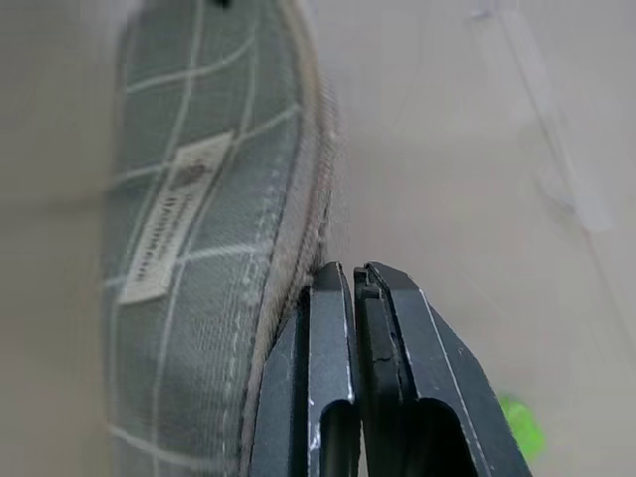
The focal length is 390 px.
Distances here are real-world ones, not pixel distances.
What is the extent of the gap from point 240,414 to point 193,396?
0.044 ft

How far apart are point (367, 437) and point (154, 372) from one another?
55 millimetres

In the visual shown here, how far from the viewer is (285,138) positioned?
0.10 metres

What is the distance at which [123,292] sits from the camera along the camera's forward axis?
4.48 inches

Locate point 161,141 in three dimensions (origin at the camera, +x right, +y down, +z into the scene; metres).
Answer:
(-0.052, -0.033, 0.135)

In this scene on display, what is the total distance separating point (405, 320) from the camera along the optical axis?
70mm

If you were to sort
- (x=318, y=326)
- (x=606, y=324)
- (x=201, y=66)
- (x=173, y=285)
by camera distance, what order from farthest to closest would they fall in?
(x=606, y=324) > (x=201, y=66) > (x=173, y=285) > (x=318, y=326)

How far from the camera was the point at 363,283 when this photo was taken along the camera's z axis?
0.287ft

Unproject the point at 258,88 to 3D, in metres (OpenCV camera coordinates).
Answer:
(-0.015, -0.043, 0.113)

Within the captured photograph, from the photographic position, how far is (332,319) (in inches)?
2.80

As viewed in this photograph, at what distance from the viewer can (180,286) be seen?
0.09 meters

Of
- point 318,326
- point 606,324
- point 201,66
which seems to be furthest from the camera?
point 606,324

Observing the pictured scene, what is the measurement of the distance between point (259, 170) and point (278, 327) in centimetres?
4.1

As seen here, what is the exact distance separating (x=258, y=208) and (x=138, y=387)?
0.06m

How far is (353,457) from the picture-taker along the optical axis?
0.06m

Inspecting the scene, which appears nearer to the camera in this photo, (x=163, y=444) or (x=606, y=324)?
(x=163, y=444)

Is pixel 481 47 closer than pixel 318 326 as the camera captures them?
No

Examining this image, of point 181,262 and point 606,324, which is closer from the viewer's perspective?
point 181,262

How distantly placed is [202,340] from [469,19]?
31.9 centimetres

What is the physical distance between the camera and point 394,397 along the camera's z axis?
0.200 feet

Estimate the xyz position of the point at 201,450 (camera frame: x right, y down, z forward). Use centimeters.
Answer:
(-2.2, 4.3, 7.8)

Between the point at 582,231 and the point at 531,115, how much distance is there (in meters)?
0.09

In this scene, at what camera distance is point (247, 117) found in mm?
114
